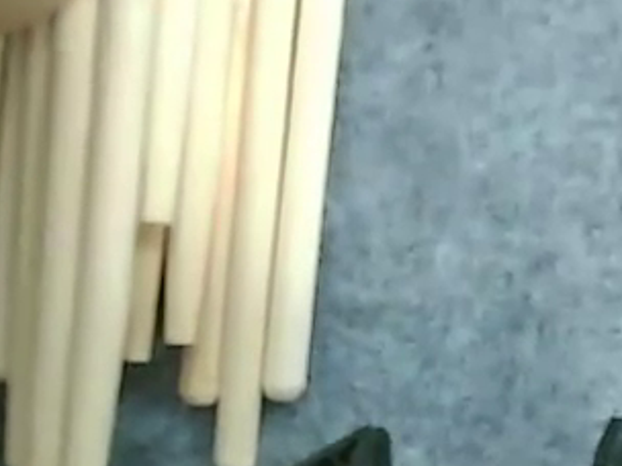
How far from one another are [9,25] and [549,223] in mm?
70

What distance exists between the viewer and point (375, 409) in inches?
4.94

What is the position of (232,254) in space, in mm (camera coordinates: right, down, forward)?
(-10, 3, 121)

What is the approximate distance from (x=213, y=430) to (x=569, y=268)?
53 mm

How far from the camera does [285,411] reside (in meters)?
0.126

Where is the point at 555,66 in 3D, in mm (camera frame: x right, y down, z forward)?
(33, -23, 123)

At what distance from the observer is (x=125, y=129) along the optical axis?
0.116 meters

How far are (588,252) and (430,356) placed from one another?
26 millimetres

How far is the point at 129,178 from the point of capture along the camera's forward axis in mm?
117

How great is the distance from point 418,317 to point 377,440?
17 mm

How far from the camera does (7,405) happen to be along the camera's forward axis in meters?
0.126

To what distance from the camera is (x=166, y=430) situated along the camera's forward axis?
12.8 centimetres

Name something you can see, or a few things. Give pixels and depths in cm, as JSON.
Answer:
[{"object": "chopsticks", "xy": [86, 262], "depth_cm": 11.8}]

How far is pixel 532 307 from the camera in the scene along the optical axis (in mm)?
124

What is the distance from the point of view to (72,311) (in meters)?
0.119
